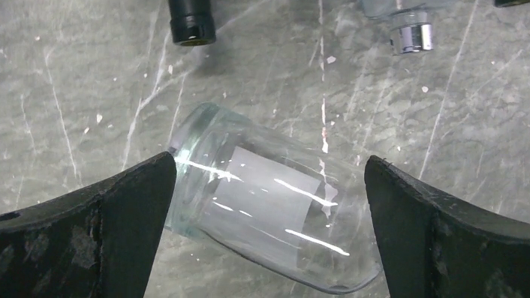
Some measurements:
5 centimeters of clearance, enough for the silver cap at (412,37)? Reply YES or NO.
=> YES.
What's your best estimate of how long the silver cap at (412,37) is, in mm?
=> Around 32 millimeters.
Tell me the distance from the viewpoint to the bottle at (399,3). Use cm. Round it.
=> Around 26 centimeters.
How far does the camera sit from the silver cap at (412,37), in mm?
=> Around 263 millimeters.
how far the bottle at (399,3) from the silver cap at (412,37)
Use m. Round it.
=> Around 0.03 meters.
